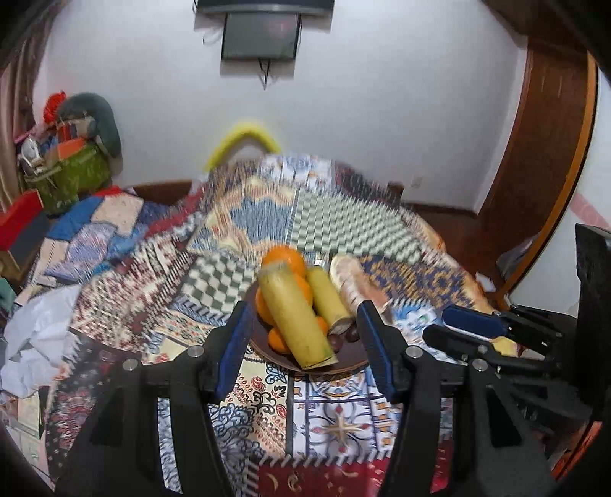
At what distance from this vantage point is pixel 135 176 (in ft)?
4.12

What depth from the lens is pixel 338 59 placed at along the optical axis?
1.03 metres

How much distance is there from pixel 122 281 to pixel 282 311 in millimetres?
258

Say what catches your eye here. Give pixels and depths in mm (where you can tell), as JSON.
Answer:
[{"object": "dark brown plate", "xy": [345, 368], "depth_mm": 216}, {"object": "green bag", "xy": [68, 172]}, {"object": "peeled pomelo", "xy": [355, 285], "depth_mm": 282}]

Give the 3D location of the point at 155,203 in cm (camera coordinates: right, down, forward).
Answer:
(-59.3, -16.9, 77.6)

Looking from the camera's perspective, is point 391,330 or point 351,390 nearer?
point 391,330

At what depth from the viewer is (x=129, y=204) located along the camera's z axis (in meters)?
0.70

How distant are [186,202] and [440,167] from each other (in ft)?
6.02

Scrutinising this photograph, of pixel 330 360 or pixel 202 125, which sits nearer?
pixel 330 360

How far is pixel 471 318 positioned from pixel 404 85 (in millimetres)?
1570

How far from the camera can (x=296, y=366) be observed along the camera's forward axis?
21.6cm

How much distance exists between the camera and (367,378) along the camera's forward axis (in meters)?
0.23

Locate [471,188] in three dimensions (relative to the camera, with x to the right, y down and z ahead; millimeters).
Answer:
(1578, -557, 1792)

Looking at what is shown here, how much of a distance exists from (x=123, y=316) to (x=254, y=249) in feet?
0.79

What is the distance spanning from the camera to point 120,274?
0.888ft

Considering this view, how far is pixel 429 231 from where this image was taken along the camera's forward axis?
599mm

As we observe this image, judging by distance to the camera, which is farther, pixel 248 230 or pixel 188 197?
pixel 188 197

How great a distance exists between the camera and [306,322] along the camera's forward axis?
213 mm
